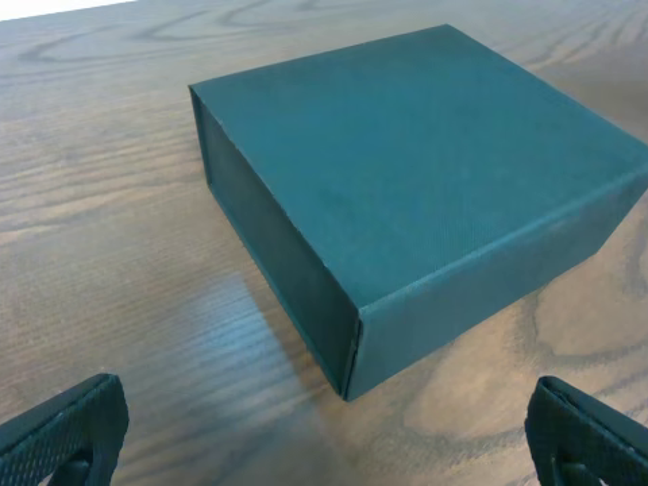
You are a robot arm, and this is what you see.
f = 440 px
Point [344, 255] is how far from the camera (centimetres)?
That's 17.7 centimetres.
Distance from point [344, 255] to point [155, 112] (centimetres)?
Straight line: 27.6 centimetres.
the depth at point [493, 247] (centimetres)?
The depth is 18.5 centimetres.
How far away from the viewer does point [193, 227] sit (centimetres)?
Depth: 29.0 centimetres.
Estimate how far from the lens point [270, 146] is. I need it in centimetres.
About 22.1 centimetres from the camera.
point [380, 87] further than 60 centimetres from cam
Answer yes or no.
no
